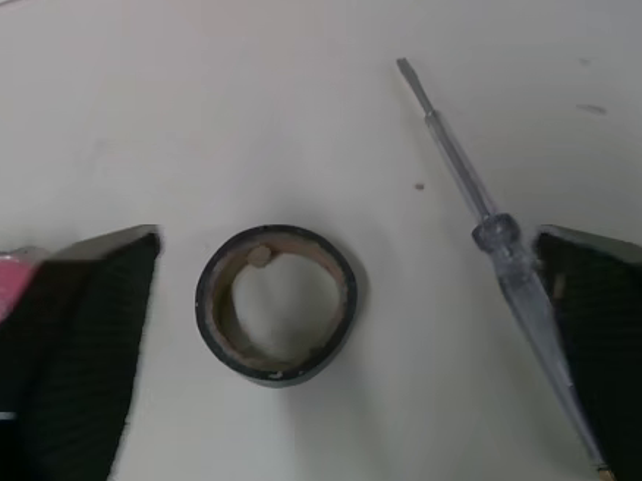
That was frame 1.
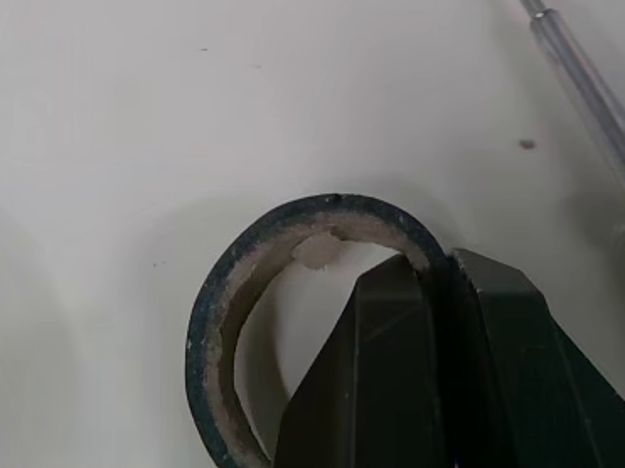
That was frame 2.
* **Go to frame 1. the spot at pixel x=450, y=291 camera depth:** 0.159 meters
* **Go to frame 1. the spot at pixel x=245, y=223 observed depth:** 0.175 meters
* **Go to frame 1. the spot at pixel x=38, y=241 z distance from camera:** 0.180 meters
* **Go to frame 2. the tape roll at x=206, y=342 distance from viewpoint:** 0.095 meters
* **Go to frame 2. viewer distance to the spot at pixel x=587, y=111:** 0.109 meters
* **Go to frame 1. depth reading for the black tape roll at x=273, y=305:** 0.164 meters
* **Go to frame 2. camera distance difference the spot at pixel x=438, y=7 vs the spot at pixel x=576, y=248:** 0.020 meters
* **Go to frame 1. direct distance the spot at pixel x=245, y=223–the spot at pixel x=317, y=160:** 0.030 meters
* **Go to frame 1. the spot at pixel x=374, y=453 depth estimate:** 0.146 meters
